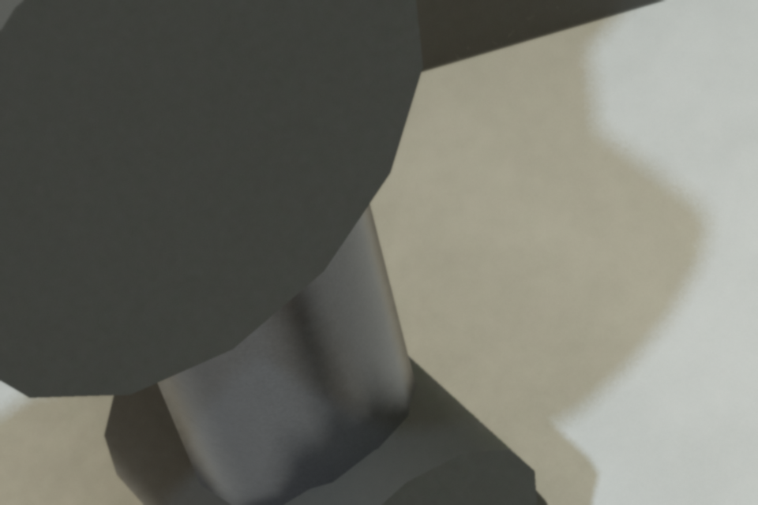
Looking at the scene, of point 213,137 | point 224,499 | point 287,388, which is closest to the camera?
point 213,137

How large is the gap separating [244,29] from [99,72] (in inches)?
0.93

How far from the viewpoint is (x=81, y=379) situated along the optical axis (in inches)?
11.85

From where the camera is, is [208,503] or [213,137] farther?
[208,503]

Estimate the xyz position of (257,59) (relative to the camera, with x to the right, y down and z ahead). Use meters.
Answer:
(-0.017, -0.027, 0.287)

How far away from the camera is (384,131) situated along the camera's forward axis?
1.030 ft

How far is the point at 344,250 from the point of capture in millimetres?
479

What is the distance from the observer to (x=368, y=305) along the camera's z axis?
1.639 feet

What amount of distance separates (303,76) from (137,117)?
29 mm

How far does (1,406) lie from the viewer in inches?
30.69

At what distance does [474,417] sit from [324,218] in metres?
0.249

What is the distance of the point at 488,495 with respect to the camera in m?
0.554

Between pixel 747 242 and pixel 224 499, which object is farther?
pixel 747 242

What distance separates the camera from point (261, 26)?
283 mm

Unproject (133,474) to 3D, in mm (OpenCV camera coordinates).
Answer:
(-71, 64, 581)

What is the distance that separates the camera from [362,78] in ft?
0.996

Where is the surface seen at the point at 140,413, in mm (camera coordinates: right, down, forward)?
(-67, 46, 570)

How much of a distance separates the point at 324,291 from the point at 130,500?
11.19 inches

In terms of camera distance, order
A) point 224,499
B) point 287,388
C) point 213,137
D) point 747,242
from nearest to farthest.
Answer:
point 213,137 < point 287,388 < point 224,499 < point 747,242

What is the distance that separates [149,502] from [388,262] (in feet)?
0.680

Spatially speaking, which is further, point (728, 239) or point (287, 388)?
point (728, 239)

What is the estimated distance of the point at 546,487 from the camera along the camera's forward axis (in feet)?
2.280

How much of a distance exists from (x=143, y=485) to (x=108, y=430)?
0.064 ft
